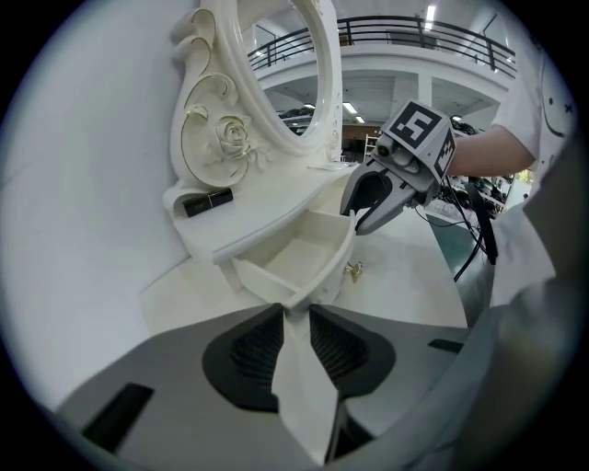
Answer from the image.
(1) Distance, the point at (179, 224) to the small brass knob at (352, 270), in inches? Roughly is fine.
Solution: Approximately 10 inches.
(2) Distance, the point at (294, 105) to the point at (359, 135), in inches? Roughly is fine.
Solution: Approximately 154 inches.
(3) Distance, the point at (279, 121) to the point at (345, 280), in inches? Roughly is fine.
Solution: Approximately 13 inches.
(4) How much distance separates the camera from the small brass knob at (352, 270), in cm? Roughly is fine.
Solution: That's 20 centimetres.
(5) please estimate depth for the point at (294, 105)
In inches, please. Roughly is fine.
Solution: Estimated at 134 inches.
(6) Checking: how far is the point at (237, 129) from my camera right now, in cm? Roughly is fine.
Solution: Estimated at 18 centimetres.
